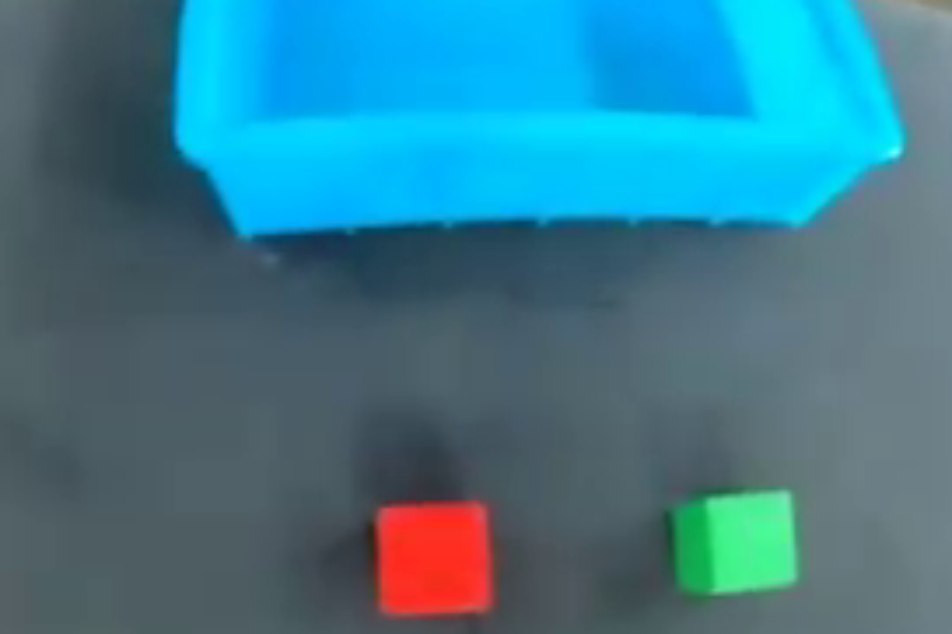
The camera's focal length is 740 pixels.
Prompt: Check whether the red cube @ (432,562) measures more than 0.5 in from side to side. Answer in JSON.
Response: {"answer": true}

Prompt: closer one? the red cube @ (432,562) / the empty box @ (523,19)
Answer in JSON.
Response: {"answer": "red cube"}

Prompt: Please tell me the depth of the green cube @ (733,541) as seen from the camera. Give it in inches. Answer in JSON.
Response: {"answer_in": 8.5}

